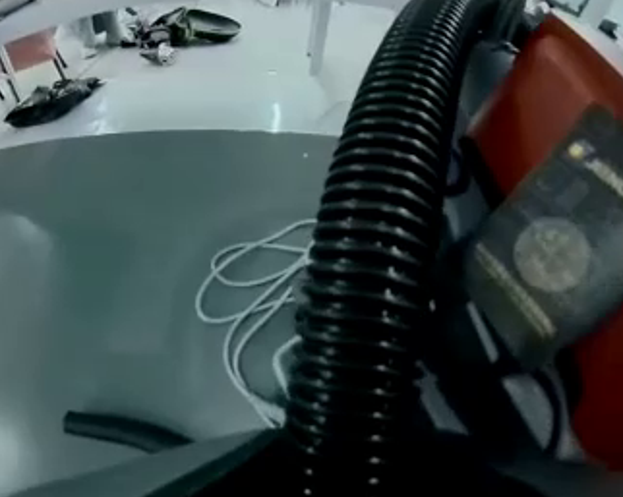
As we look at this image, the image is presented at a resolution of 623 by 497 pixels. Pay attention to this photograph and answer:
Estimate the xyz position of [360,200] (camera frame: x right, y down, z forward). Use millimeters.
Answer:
(14, -14, 84)

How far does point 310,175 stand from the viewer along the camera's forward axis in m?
0.628

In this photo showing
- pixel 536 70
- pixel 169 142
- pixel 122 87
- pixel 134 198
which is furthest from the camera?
pixel 122 87

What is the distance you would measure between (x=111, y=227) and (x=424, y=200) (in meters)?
0.595

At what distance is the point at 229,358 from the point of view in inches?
15.53

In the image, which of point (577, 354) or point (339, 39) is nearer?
point (577, 354)

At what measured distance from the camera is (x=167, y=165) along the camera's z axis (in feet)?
1.995

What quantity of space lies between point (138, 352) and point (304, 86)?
3.622ft

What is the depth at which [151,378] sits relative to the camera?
0.368 m

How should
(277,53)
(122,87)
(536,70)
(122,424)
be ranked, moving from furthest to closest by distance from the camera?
(277,53)
(122,87)
(122,424)
(536,70)

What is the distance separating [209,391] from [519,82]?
445 mm

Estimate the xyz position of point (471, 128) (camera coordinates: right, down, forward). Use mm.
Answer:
(78, -62, 130)

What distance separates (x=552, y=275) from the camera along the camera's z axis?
0.076 meters

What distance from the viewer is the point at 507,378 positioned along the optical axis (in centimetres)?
7.8

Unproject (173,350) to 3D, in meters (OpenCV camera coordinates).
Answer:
(-0.206, 0.147, 0.394)

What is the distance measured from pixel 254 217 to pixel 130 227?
23.6 cm

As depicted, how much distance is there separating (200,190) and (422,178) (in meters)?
0.562

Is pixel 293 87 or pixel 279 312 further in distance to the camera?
pixel 293 87

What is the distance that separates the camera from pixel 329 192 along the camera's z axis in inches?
3.54

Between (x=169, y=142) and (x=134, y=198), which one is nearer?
(x=134, y=198)

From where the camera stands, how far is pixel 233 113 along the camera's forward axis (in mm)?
930

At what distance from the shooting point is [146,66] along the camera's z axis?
1.501 m

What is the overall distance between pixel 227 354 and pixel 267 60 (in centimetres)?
173.7
